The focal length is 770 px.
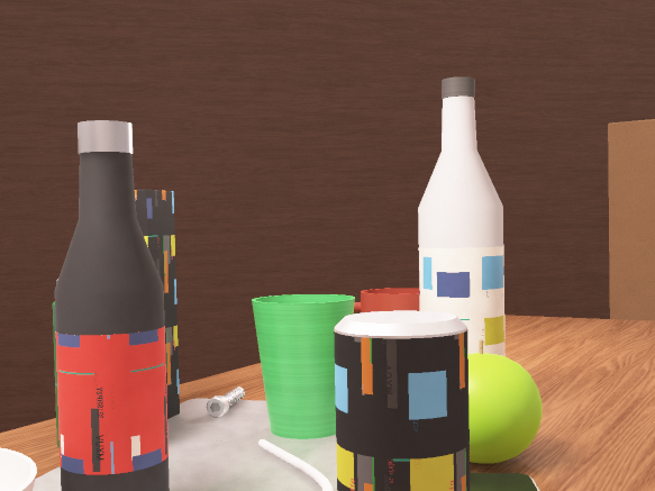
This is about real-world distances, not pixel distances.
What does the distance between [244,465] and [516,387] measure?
0.200 m

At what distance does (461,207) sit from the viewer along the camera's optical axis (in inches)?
26.33

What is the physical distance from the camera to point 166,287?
698mm

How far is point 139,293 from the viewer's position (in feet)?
1.377

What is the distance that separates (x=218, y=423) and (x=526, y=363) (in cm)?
43.4

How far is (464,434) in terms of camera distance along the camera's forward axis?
0.298 meters

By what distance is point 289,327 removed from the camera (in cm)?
61.1

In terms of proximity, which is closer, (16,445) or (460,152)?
(16,445)

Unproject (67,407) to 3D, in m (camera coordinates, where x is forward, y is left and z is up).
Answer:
(0.417, 0.141, -0.088)

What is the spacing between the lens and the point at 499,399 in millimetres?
519

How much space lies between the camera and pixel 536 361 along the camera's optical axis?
96.4 centimetres

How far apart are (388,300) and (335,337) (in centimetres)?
44.6

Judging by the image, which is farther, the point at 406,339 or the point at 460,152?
the point at 460,152

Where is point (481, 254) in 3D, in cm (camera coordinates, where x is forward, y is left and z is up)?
(67.1, -13.3, -0.8)

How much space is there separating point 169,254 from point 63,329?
0.288 m

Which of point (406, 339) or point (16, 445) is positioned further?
point (16, 445)

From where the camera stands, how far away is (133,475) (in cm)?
41.7
